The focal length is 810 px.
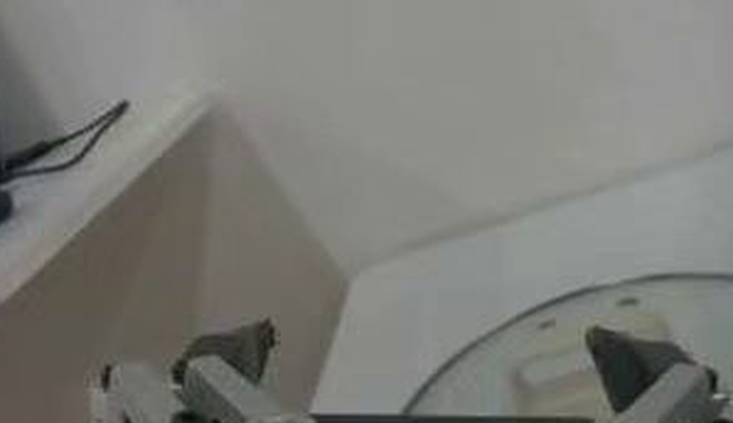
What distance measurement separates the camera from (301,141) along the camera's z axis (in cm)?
72.4

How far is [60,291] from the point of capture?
0.817m

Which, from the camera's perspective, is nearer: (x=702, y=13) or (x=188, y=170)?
(x=702, y=13)

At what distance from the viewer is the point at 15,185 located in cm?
63.5

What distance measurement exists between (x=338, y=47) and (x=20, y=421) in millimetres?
537

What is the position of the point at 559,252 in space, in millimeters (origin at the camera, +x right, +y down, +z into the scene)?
(150, 31, 626)

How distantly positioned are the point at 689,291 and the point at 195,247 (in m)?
0.457

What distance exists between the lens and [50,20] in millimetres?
713

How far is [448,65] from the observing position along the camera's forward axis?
26.39 inches

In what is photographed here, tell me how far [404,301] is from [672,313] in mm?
224

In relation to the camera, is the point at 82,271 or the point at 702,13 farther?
the point at 82,271

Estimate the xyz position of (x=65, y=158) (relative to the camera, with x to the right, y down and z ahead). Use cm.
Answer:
(-24.0, -4.3, 65.4)

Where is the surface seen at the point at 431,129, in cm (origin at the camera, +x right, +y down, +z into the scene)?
(5.7, -7.2, 69.7)

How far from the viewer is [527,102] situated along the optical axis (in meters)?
0.672

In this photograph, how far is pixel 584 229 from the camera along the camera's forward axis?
637 millimetres

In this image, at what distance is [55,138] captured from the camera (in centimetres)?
75.7

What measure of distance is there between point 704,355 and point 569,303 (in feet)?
0.369

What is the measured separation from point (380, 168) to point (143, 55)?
23.1 centimetres

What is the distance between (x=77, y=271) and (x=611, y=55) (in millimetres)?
539

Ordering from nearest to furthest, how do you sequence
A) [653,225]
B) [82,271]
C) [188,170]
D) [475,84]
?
1. [653,225]
2. [475,84]
3. [188,170]
4. [82,271]

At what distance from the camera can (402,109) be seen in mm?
694

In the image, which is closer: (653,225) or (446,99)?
(653,225)

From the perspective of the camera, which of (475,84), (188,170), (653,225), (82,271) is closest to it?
(653,225)
